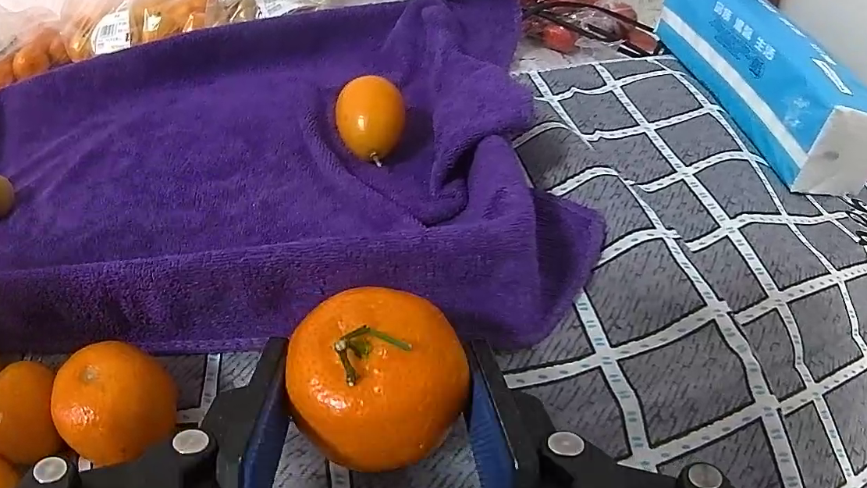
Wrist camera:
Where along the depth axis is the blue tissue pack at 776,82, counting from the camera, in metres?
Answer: Roughly 0.167 metres from the viewpoint.
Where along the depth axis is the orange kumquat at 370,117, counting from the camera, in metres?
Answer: Roughly 0.198 metres from the viewpoint.
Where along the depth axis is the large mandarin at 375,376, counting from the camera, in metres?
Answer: Roughly 0.092 metres from the viewpoint.
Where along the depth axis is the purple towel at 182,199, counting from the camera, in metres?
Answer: Roughly 0.204 metres from the viewpoint.
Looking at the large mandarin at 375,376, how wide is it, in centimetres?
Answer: The large mandarin at 375,376: about 3.9 centimetres.
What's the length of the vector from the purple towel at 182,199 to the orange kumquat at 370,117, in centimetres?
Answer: About 9.1 centimetres, straight-line.
